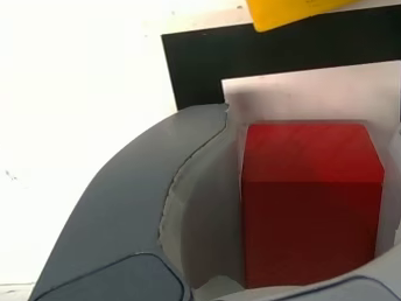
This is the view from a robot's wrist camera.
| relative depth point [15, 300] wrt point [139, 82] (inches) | 3 |
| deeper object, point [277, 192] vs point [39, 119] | point [39, 119] |
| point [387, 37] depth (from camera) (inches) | 6 |
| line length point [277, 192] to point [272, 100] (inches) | 2 |
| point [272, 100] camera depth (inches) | 6 |
